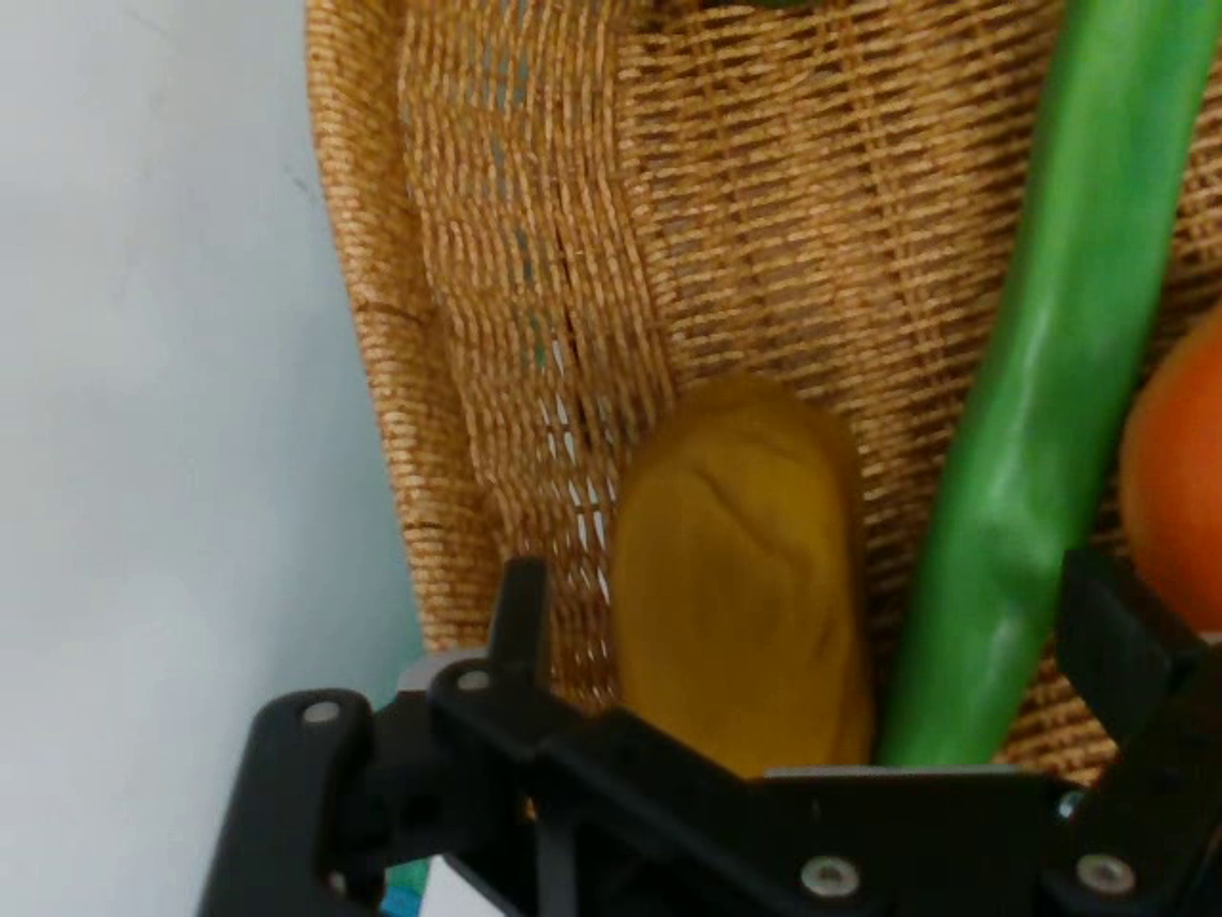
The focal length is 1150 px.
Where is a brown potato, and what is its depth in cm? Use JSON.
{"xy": [745, 574], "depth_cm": 21.7}
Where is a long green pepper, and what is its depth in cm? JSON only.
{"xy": [1043, 438], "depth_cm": 22.8}
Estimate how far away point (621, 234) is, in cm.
28.3
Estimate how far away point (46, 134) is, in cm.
35.3
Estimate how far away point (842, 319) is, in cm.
26.7
